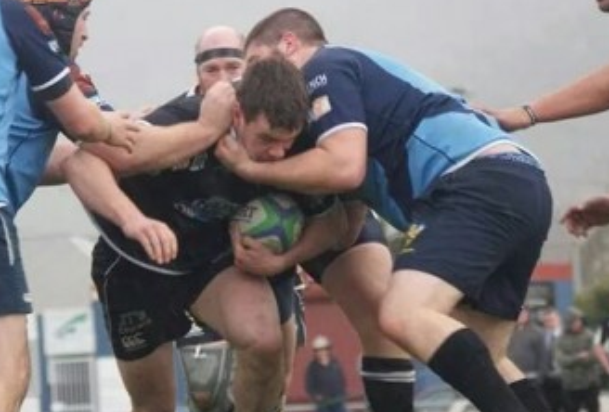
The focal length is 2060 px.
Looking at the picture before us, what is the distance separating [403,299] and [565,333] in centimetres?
1786

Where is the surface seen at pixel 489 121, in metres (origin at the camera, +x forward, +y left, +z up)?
(8.43, -0.75, 0.34)

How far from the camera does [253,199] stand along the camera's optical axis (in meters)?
8.62

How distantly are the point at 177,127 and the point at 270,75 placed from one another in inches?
18.9

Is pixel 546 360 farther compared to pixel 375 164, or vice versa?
pixel 546 360

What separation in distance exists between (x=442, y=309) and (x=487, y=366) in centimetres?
29

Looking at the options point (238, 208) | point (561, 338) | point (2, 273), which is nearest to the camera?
point (2, 273)

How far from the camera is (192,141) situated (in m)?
8.28

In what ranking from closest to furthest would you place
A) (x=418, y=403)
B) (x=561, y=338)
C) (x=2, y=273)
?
(x=2, y=273) < (x=561, y=338) < (x=418, y=403)

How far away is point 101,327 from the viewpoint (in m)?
36.1

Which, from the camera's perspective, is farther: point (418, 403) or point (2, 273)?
point (418, 403)

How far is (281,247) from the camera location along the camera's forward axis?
859cm

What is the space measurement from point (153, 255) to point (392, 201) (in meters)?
1.23

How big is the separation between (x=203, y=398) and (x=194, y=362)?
1.11 feet

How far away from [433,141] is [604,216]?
1.39 meters

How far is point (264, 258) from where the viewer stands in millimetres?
8613

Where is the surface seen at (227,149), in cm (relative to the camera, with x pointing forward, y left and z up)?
(835, 31, 23)

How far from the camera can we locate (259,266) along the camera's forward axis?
864cm

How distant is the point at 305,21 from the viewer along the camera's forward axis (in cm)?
872

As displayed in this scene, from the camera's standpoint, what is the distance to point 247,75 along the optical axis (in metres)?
8.14

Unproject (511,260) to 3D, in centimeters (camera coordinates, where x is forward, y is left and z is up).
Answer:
(836, -84, -22)

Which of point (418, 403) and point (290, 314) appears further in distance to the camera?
point (418, 403)

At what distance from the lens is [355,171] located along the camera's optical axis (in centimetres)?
800
